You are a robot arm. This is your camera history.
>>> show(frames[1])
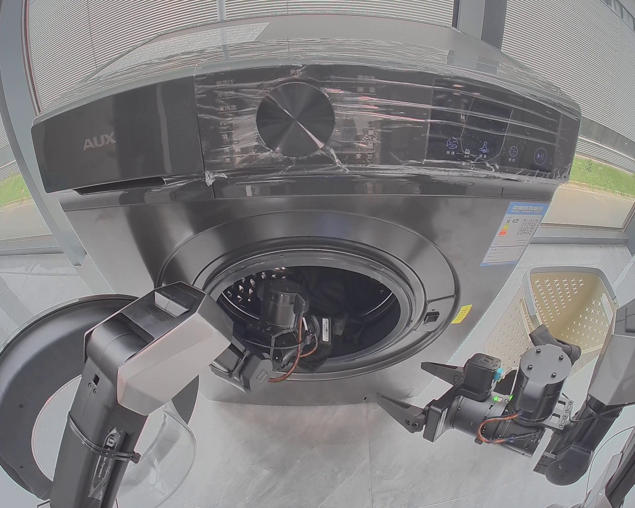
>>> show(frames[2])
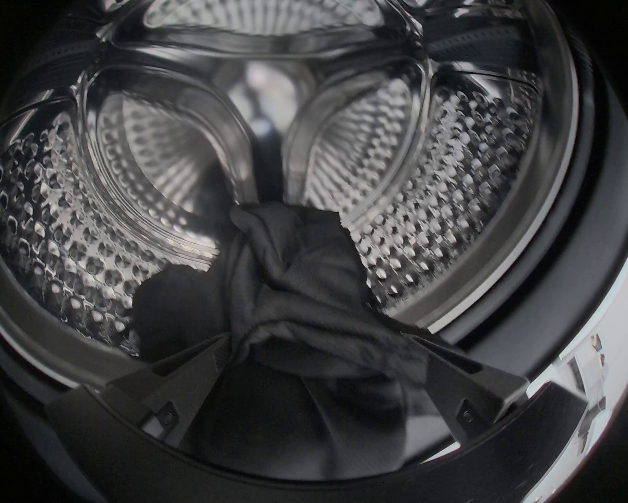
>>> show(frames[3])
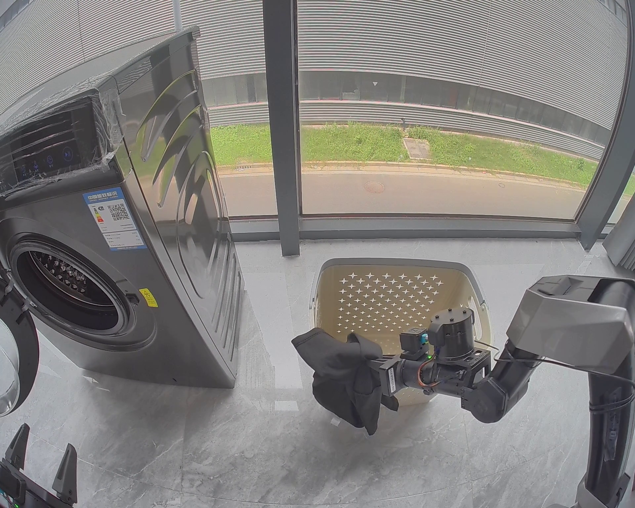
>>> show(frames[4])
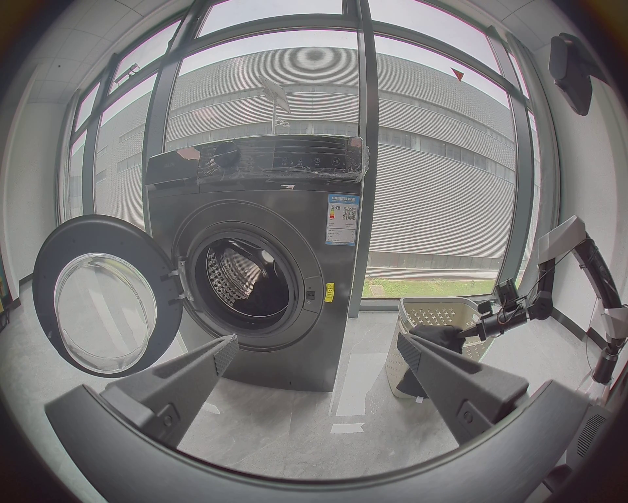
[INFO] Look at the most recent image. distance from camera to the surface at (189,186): 13.8 inches
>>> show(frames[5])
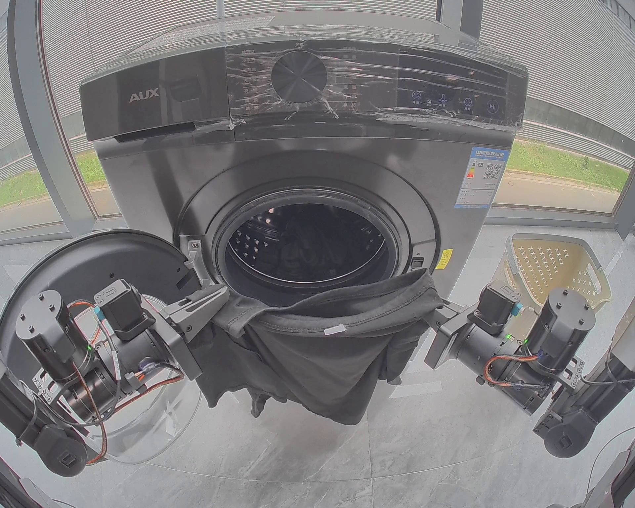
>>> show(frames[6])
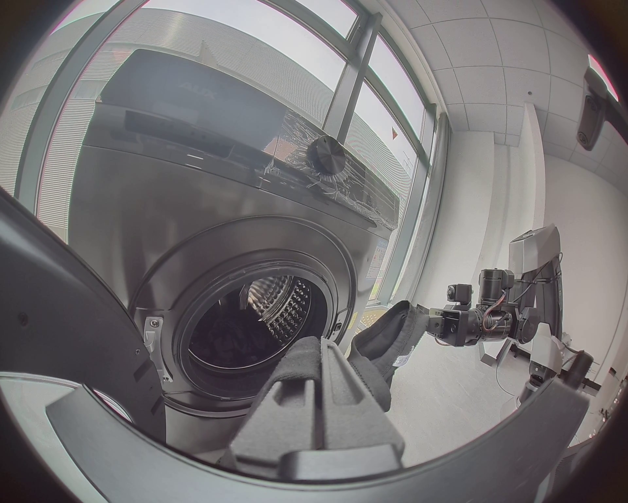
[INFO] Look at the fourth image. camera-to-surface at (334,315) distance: 17.1 inches
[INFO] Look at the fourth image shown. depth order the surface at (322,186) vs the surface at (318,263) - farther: The surface at (318,263)
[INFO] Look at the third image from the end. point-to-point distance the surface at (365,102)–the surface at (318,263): 37.3 inches
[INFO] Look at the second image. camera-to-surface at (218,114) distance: 5.3 inches
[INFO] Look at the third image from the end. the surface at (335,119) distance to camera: 33.3 inches
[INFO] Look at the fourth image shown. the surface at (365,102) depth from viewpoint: 28.4 inches
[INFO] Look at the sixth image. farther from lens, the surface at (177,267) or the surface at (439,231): The surface at (439,231)
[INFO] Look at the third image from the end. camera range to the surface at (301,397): 21.2 inches
